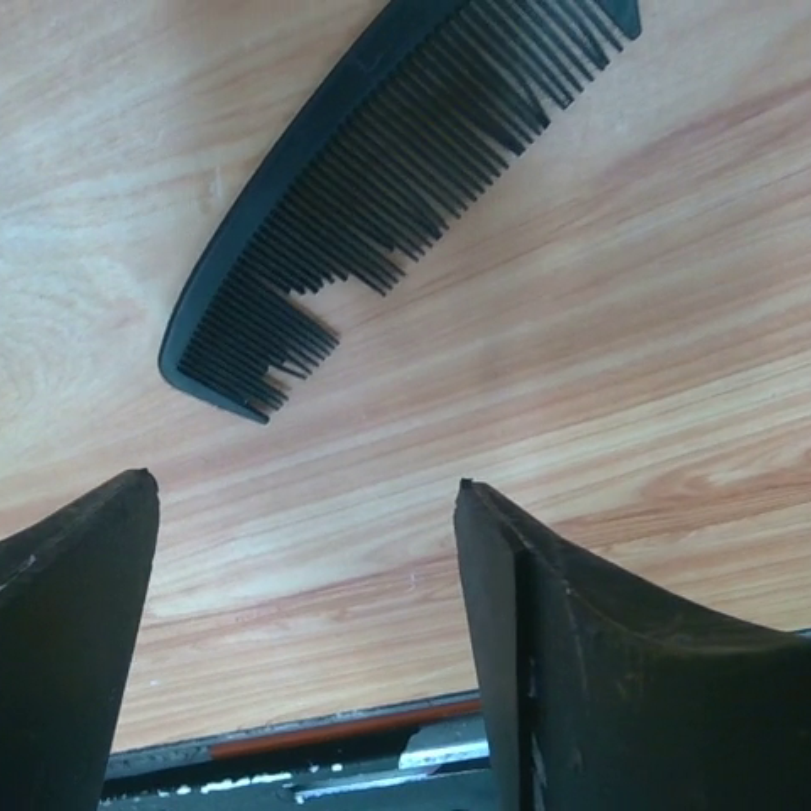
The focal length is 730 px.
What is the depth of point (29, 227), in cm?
14.7
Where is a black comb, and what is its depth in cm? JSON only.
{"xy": [431, 102], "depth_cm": 12.8}
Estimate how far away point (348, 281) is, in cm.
15.2
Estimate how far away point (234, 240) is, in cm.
14.6
